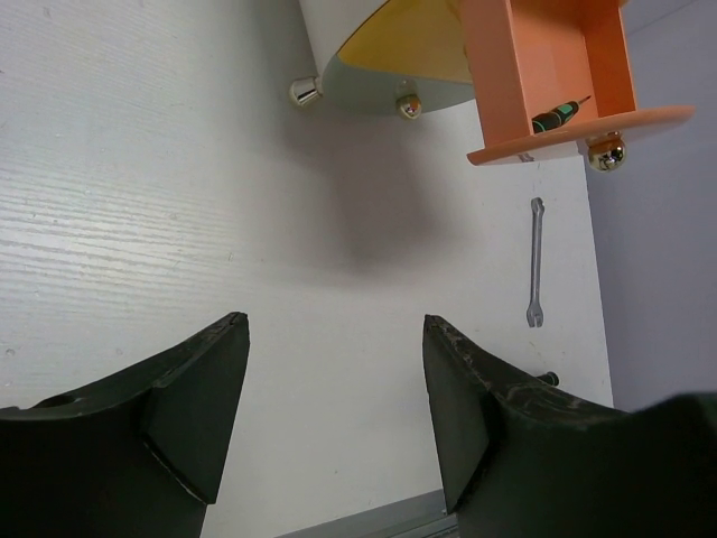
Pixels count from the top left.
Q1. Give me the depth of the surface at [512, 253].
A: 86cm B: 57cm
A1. B: 57cm

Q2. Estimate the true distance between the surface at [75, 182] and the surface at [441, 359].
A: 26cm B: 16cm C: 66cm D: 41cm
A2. A: 26cm

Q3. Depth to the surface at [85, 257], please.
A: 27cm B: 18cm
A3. A: 27cm

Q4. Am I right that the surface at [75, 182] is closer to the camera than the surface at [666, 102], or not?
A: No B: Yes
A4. B: Yes

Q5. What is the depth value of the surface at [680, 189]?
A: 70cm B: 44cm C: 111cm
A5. A: 70cm

